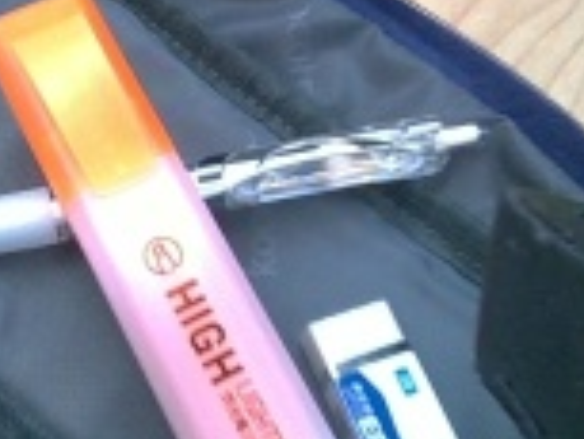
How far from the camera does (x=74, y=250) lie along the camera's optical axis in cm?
17.2

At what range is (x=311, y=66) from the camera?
202mm

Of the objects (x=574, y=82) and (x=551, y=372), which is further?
(x=574, y=82)

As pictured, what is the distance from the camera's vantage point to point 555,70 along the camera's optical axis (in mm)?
234

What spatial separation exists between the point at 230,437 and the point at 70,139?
63mm

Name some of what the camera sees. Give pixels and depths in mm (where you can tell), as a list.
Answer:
- orange-capped pink highlighter [177,314]: 149 mm
- clear pen [330,162]
- white-and-blue eraser [395,421]: 158 mm

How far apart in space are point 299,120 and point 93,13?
5.5 cm

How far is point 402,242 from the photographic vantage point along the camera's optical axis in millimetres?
187

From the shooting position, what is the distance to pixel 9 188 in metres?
0.176

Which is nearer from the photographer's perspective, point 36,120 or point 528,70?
point 36,120

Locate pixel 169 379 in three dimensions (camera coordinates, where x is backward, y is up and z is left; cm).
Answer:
(-14.7, -2.9, 2.2)

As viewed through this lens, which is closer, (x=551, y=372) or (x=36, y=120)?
(x=551, y=372)

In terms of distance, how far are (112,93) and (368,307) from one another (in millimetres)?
66

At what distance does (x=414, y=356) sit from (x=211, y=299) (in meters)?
0.042

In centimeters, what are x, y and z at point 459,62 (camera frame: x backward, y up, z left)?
(-19.4, 3.5, -3.6)

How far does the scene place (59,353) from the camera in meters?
0.162

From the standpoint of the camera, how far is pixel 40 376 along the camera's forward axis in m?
0.159

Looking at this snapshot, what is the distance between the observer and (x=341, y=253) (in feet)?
0.603
